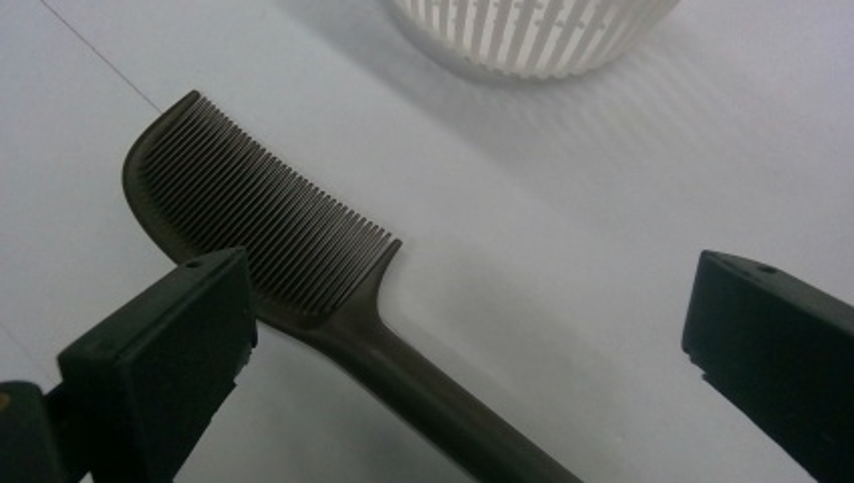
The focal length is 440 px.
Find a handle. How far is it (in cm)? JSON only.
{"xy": [421, 395], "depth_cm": 13.3}
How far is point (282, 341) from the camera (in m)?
0.152
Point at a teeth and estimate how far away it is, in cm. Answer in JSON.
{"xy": [232, 200], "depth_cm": 15.7}
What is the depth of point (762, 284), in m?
0.076
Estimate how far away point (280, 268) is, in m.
0.150
